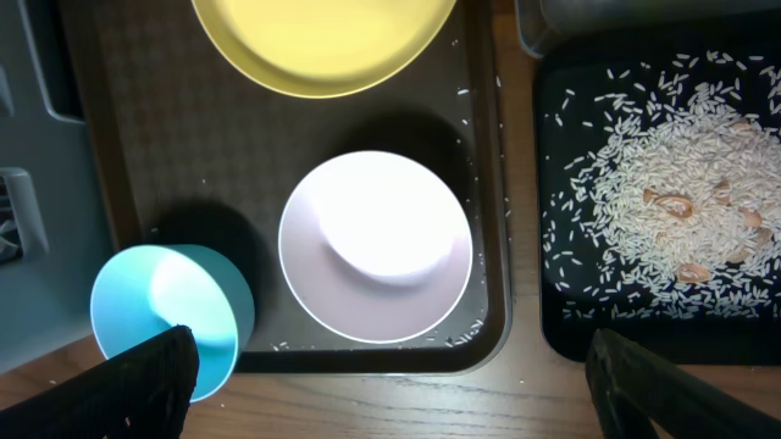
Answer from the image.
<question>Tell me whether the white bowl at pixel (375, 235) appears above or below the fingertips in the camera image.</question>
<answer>Above</answer>
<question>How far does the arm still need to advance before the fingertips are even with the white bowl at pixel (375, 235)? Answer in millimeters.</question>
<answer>178</answer>
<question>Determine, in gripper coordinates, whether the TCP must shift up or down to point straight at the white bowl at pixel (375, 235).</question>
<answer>down</answer>
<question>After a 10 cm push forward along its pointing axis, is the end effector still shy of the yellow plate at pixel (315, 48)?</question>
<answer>Yep</answer>
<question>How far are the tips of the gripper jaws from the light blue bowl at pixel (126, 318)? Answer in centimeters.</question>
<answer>29.9</answer>
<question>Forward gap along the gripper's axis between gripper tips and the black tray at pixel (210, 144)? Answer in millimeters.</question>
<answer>220</answer>
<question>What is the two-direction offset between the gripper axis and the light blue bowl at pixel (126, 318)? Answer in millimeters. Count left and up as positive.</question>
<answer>206, -129</answer>
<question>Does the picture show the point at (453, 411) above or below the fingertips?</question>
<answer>Below</answer>
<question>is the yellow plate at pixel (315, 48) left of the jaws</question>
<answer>Yep</answer>
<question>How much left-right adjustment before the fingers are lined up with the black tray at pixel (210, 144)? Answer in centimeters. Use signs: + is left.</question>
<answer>13.4</answer>
